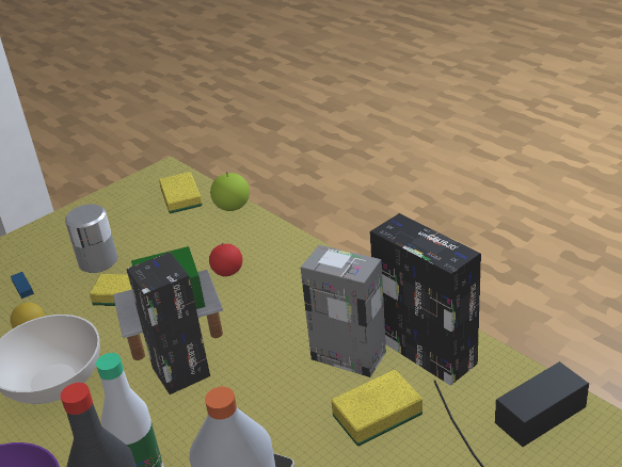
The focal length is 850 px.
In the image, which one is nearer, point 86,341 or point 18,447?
point 18,447

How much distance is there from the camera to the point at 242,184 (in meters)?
1.679

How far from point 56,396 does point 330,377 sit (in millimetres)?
410

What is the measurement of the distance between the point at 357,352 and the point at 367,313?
8.0cm

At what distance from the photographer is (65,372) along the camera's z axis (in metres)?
1.359

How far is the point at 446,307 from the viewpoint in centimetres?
119.0

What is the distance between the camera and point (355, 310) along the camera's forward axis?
1.230 metres

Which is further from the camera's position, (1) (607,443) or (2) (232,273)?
(2) (232,273)

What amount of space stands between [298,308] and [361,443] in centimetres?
31.9

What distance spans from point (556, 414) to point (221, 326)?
0.542m

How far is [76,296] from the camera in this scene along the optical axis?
1525 mm

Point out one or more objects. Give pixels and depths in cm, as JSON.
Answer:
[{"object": "sponge", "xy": [180, 192], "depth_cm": 173.9}, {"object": "can", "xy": [91, 238], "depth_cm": 153.2}, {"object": "box", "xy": [541, 403], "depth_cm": 116.1}]

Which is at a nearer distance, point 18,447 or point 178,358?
point 18,447

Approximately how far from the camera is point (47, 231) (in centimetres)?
170.9

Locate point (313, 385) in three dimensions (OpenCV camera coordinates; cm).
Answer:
(0.3, 23.0, 129.4)

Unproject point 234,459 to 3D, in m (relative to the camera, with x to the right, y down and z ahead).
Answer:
(-0.078, 0.228, 0.864)

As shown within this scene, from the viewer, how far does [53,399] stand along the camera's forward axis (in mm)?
1272

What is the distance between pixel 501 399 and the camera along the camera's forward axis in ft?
3.851
